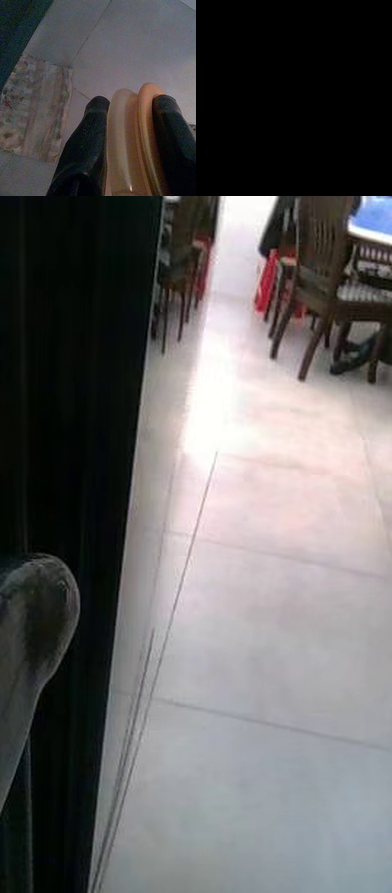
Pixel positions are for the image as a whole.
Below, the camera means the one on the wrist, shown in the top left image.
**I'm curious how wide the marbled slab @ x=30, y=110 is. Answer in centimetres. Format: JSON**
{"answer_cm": 29.0}

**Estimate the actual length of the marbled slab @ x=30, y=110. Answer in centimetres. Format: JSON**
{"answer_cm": 41.2}

